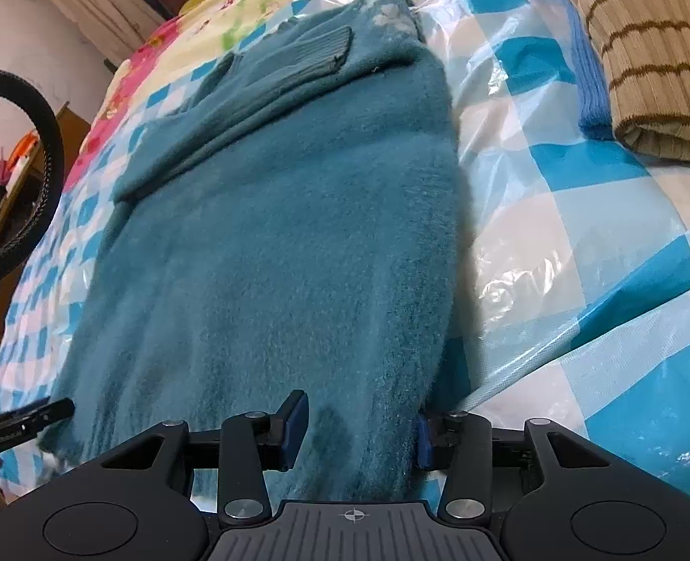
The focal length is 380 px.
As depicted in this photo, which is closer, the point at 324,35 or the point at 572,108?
the point at 572,108

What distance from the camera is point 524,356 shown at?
0.12 m

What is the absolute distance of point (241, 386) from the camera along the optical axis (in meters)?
0.20

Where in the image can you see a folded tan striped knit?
(668, 45)

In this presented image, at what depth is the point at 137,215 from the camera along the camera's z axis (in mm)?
388

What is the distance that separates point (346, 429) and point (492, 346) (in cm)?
6.9

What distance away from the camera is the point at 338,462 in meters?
0.14

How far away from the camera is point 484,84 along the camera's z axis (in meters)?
0.22

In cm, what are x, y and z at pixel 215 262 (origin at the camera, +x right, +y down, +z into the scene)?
(-9.4, -1.4, 26.3)

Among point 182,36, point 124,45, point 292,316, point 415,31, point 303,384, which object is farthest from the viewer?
point 124,45

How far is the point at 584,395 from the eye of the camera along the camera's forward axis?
9.6cm

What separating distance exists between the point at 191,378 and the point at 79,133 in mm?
1669

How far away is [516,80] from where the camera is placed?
0.21m

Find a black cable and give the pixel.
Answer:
[53, 150]

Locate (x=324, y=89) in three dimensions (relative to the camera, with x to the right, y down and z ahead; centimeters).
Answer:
(-1.9, -16.3, 29.3)

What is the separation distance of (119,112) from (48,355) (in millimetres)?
731

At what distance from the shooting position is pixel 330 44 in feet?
1.04

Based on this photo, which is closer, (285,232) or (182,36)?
(285,232)

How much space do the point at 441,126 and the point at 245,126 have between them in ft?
0.63
